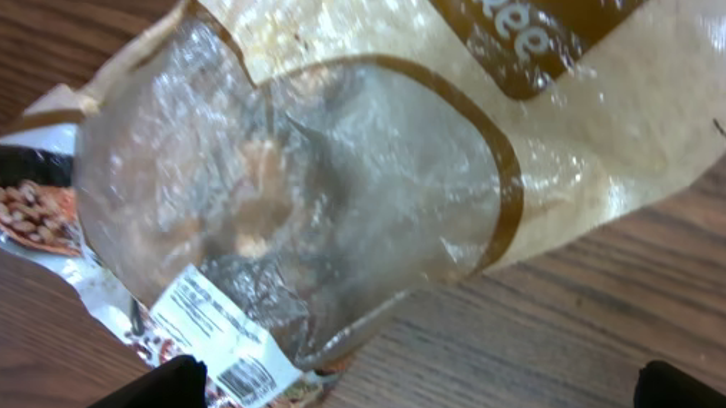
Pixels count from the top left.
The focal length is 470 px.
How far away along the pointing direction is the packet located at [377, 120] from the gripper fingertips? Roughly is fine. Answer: approximately 5cm
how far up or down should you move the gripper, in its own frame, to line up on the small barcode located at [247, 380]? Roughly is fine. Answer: 4cm down
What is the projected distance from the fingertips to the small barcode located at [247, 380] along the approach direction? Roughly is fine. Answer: approximately 4cm
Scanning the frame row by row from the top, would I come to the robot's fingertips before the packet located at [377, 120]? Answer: no
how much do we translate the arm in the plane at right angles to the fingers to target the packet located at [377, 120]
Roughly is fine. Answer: 1cm to the left, then 4cm up
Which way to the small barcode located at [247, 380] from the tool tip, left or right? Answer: left
